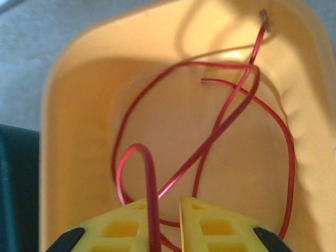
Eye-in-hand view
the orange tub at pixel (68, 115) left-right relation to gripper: Left.
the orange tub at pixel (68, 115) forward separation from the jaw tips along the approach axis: 7 cm.
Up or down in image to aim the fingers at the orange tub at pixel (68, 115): Up.
